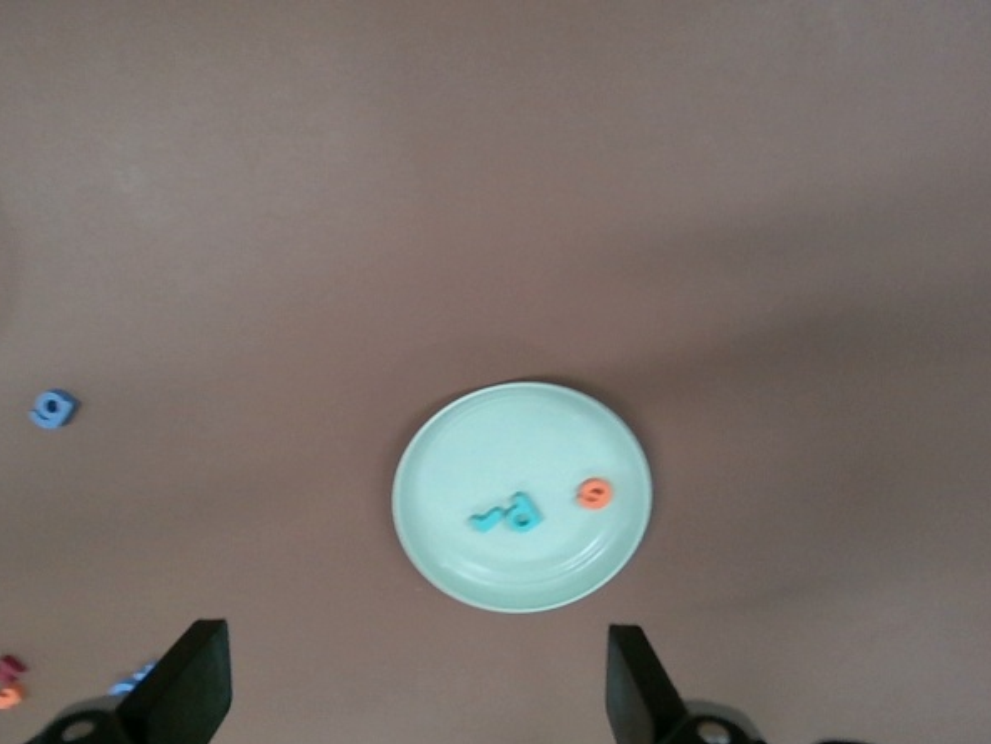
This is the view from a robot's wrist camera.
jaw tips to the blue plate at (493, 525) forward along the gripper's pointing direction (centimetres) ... 35.8
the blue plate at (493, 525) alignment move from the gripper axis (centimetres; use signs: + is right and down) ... (3.6, 8.2)
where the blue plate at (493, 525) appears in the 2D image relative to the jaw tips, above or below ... above
